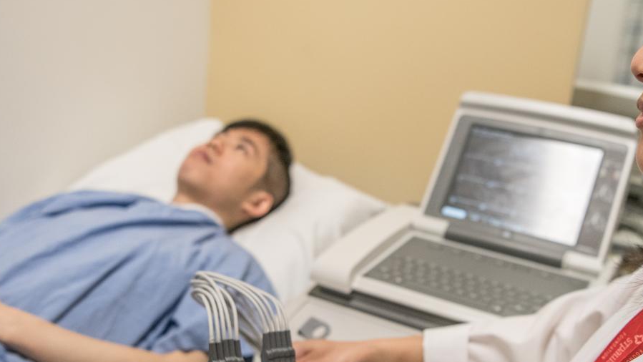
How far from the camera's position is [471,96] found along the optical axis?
5.18ft

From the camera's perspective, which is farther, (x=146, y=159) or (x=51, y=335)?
(x=146, y=159)

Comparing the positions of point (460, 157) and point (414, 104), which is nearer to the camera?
point (460, 157)

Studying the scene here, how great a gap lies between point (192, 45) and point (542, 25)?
39.9 inches

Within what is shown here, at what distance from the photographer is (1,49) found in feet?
5.14

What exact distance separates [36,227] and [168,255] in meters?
0.33

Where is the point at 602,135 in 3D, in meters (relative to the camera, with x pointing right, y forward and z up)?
(0.60, 1.44, 0.10)

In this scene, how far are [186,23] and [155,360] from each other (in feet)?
3.84

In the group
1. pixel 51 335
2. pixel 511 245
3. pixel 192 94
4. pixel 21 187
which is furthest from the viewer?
pixel 192 94

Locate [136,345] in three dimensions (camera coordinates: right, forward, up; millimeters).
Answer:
(-323, 1255, -290)

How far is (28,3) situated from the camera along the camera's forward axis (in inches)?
63.1

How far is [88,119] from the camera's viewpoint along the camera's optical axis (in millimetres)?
1827

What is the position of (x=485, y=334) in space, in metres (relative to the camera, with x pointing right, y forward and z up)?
(0.24, 1.01, -0.23)

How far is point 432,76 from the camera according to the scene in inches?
71.7

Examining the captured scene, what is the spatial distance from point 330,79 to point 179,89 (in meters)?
0.46

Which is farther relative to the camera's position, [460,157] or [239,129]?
[239,129]

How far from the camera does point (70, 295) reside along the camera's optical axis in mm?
1254

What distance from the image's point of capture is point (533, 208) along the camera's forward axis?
4.72 feet

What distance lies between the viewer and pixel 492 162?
1510 millimetres

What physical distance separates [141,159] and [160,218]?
0.45 m

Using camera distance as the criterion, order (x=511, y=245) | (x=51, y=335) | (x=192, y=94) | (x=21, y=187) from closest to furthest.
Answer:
(x=51, y=335) → (x=511, y=245) → (x=21, y=187) → (x=192, y=94)

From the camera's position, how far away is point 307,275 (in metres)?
1.63

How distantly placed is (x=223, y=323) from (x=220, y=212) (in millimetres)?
904
